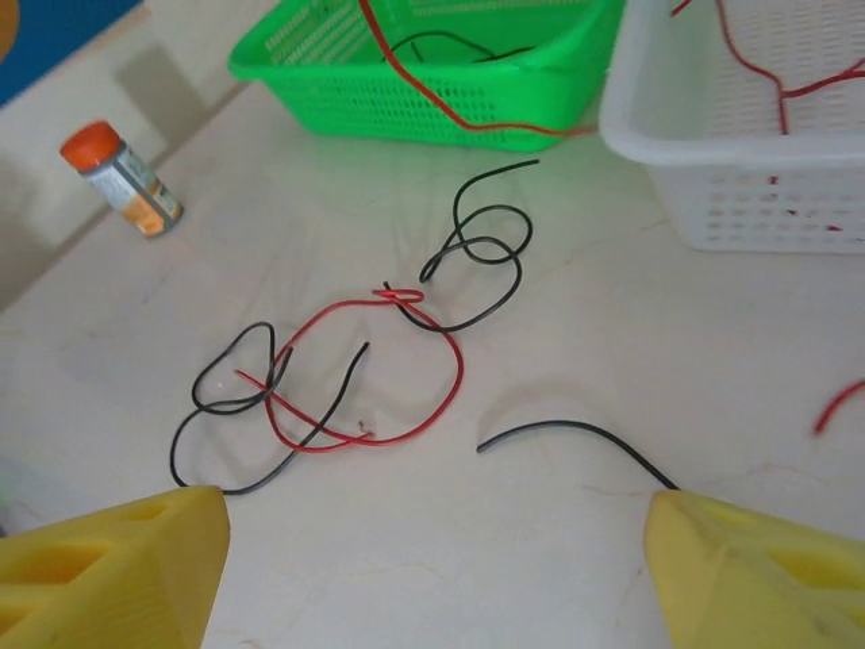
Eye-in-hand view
### Suppose the bottle at pixel (103, 158) gets bumped leftward in the photo. Does that move it toward the centre?
No

### Suppose the left side of the image were blacked out. Would the part of the white basket at pixel (744, 185) be hidden?
No

